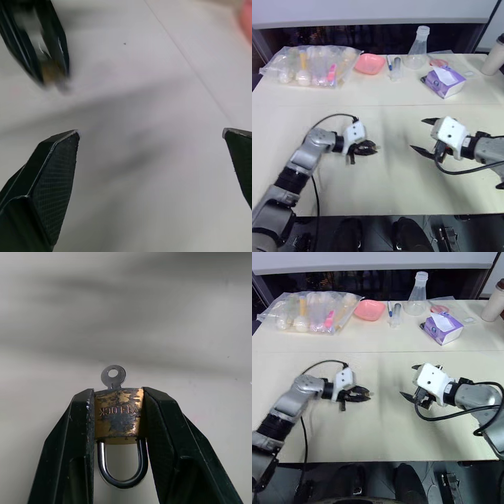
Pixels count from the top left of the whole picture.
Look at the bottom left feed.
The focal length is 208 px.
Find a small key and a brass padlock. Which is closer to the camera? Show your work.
Small key: pixel (112, 376), depth ≈ 10.5 cm
Brass padlock: pixel (118, 422), depth ≈ 8.3 cm
Comparison: 8.3 < 10.5
Closer: brass padlock
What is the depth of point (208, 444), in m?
0.062
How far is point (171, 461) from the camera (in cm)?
6.0
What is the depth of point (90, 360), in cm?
12.6
